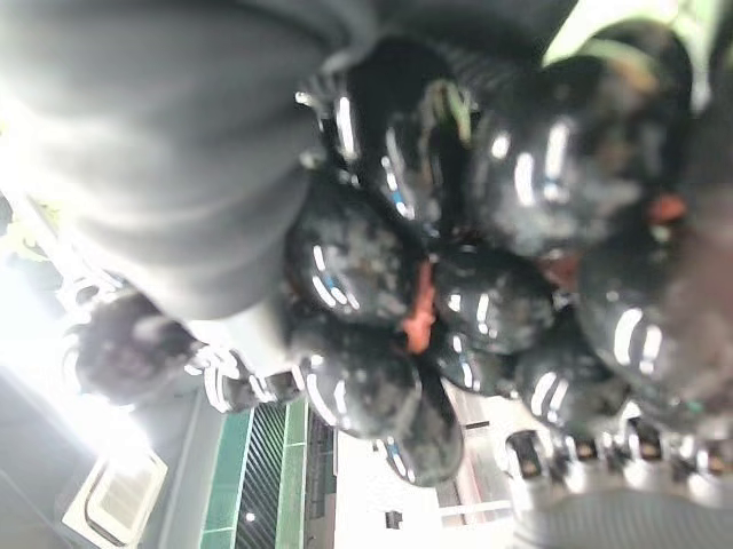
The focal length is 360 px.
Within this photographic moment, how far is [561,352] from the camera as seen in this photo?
0.072 metres

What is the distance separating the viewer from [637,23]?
2.43 inches

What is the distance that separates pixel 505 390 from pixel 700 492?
139 mm

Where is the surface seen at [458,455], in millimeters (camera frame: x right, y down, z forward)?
(27, 40, 88)

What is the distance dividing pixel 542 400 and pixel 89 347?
0.095 metres

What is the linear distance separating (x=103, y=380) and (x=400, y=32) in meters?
0.091

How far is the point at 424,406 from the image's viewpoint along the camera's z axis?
8.6cm

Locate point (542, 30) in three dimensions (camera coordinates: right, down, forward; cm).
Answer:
(4.1, -5.6, 7.7)

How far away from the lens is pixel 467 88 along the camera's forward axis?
81 millimetres

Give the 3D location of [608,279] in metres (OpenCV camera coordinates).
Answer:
(0.045, -0.002, 0.062)

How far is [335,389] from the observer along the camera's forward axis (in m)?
0.074

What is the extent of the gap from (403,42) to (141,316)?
77mm

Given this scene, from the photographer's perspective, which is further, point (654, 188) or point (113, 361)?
point (113, 361)

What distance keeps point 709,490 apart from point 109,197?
0.222m

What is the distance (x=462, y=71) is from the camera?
0.080m

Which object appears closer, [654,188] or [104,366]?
[654,188]

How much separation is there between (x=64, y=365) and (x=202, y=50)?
2.75 inches

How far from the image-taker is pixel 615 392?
0.234 ft

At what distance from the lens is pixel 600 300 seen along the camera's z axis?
0.202 ft

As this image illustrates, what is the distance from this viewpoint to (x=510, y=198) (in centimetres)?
6.0
